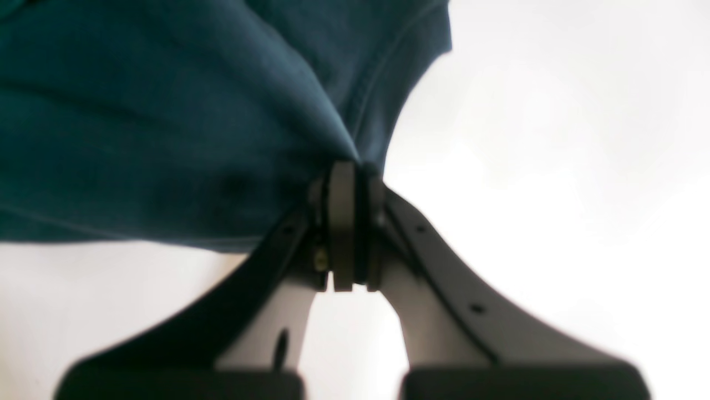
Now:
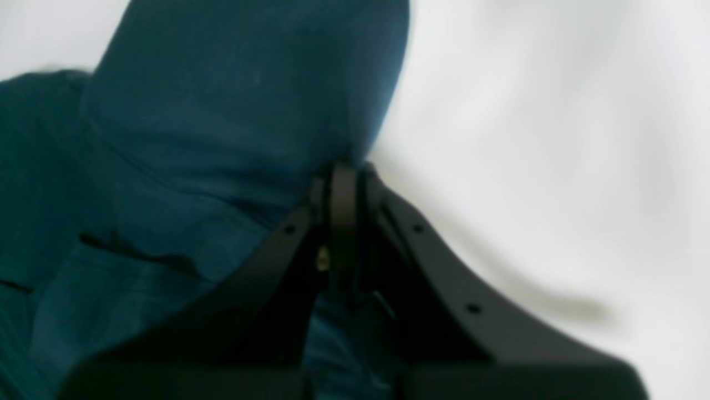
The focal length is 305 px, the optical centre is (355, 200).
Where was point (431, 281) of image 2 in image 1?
on the gripper
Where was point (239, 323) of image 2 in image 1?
on the gripper
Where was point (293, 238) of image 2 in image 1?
on the gripper
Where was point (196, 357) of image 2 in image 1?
on the gripper
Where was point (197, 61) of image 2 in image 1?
out of view
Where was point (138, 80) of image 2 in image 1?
out of view
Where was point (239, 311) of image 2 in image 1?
on the gripper
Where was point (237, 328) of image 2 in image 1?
on the gripper
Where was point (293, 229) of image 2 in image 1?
on the gripper
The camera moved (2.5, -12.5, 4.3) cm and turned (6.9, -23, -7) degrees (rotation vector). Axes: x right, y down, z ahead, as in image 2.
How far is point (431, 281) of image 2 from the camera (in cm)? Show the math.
In image 1: it moves with the camera, so can't triangulate
Estimated depth ≈ 6.3 cm
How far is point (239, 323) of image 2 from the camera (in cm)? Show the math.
In image 1: it moves with the camera, so can't triangulate
Estimated depth ≈ 5.4 cm
